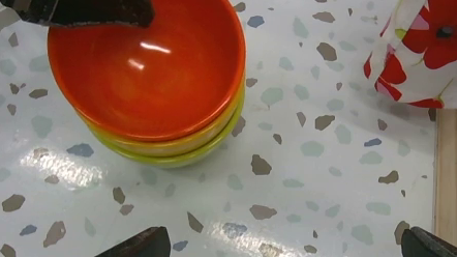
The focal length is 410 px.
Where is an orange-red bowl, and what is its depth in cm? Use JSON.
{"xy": [153, 84], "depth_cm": 26.1}
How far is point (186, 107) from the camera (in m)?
0.260
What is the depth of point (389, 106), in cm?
36.5
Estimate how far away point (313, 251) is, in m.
0.319
